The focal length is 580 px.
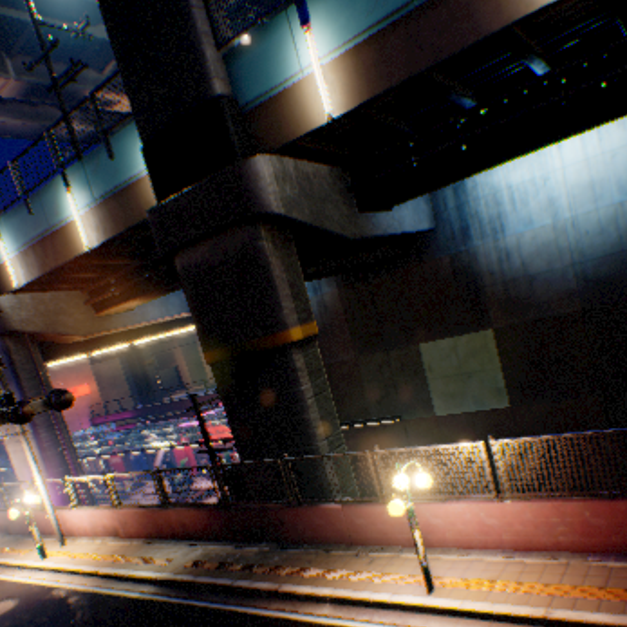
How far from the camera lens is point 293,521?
13467 mm

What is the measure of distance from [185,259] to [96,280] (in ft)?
35.6

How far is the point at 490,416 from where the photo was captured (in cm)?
2201

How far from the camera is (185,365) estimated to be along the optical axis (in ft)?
259

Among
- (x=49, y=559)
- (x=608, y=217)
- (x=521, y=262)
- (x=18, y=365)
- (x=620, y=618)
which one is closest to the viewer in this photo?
(x=620, y=618)

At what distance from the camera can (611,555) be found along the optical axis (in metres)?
9.42

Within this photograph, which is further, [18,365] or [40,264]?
[18,365]

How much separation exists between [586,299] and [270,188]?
1150 centimetres

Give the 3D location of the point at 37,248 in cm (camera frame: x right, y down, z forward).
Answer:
(-1001, -223, 2142)

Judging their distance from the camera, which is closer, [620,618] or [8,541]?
[620,618]

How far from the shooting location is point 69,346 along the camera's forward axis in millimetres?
25966

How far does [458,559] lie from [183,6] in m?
13.9

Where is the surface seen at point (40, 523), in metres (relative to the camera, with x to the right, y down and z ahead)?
(-10.42, 7.96, 20.77)

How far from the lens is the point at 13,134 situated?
143 ft

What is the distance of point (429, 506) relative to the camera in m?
11.3

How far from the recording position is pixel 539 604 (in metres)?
8.58

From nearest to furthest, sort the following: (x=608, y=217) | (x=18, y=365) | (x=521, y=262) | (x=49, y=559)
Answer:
(x=49, y=559) < (x=608, y=217) < (x=521, y=262) < (x=18, y=365)

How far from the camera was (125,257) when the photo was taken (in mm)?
23198

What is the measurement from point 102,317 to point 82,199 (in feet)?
26.0

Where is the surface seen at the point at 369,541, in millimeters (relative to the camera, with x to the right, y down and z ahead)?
(1258, 5086, 12284)

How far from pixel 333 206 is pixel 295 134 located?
2.74m

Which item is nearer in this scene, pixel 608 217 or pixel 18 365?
pixel 608 217

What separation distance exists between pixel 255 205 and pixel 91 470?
46424 mm
